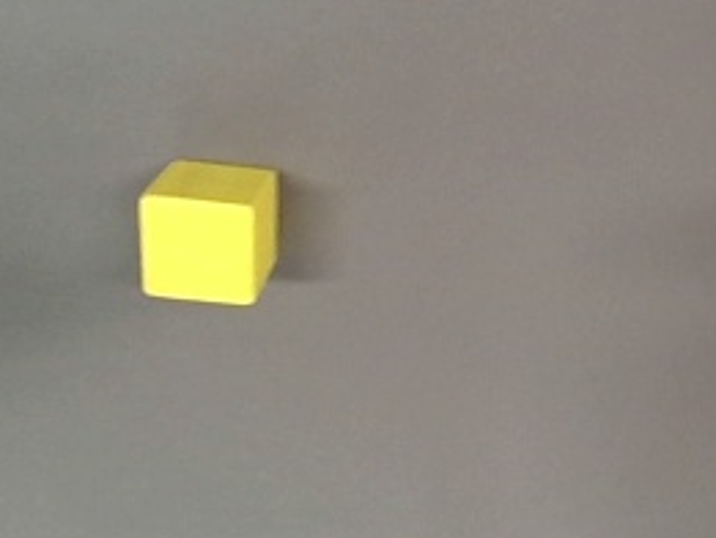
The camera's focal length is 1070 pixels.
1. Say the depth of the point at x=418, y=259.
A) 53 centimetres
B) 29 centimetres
A
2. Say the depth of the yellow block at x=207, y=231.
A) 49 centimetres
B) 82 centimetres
A
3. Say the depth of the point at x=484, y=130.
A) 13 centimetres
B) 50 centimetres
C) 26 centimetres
B
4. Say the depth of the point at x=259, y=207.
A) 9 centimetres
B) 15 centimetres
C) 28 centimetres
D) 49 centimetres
D
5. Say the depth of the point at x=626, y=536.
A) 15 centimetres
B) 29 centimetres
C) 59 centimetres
C
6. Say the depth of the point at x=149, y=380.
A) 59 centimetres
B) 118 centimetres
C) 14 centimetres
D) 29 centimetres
A
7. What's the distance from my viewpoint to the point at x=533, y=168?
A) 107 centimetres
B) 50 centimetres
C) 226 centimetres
B
